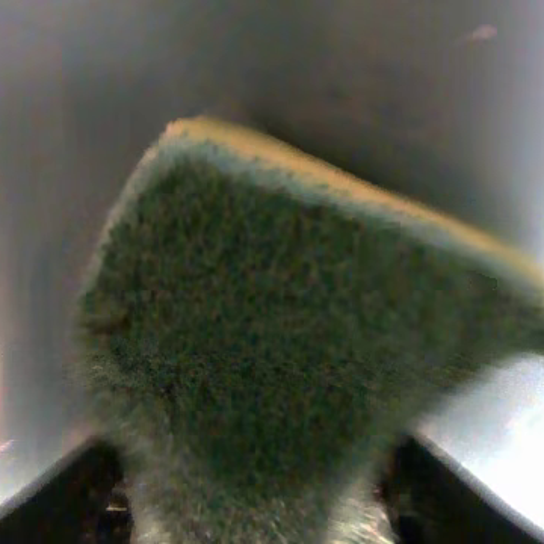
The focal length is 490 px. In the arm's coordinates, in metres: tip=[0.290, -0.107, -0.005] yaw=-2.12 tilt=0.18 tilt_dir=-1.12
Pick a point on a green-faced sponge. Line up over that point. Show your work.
Green-faced sponge: pixel (286, 333)
Going straight down, the gripper lands at: (253, 446)
Gap right in the image ≈ 0.003 m
Gap up in the image ≈ 0.029 m
Image right, in the arm's axes = (cos(yaw), sin(yaw)) = (cos(-2.12), sin(-2.12)) = (-0.522, -0.853)
Image up, in the arm's axes = (-sin(yaw), cos(yaw)) = (0.853, -0.522)
Move = gap right × image right + gap up × image up = 0.003 × (-0.522, -0.853) + 0.029 × (0.853, -0.522) = (0.023, -0.018) m
New position = tip + move = (0.290, -0.107) + (0.023, -0.018) = (0.313, -0.125) m
Length of the move = √(0.023² + (-0.018)²) = 0.029 m
Lined up to begin with (within 0.02 m)? 0.029 ≥ 0.02, so no
